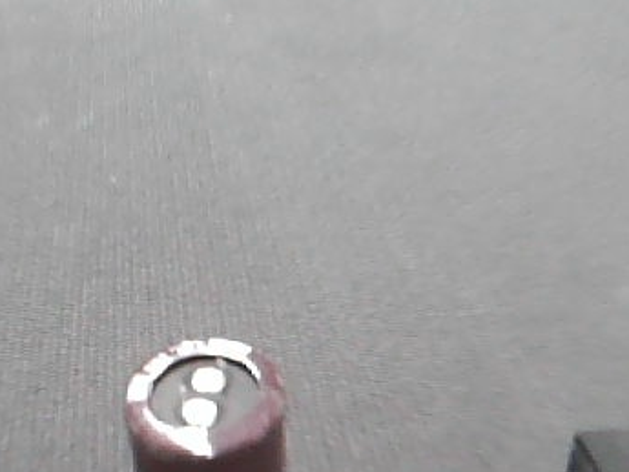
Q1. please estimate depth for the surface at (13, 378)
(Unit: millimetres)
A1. 197

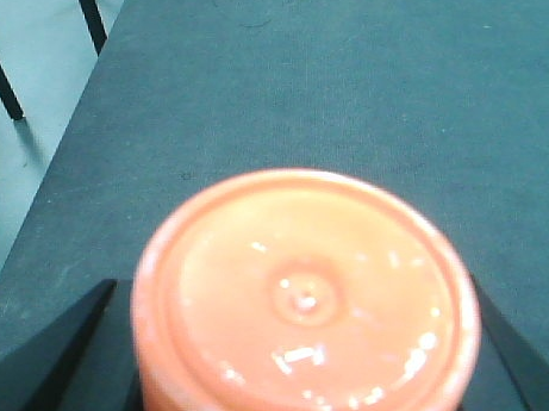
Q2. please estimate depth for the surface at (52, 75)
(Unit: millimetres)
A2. 2035

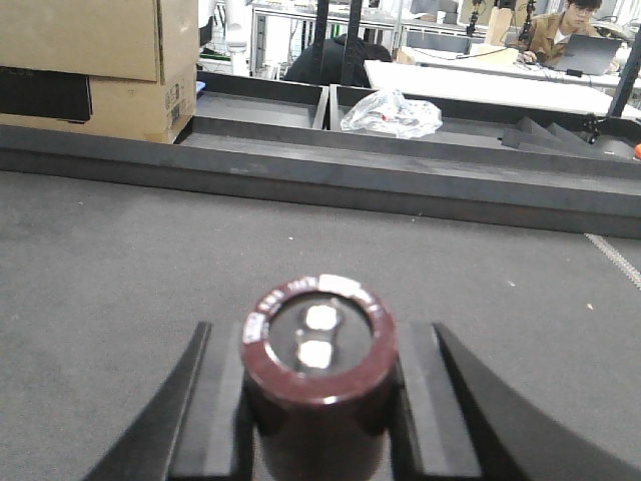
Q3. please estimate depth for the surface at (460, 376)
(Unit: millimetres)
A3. 91

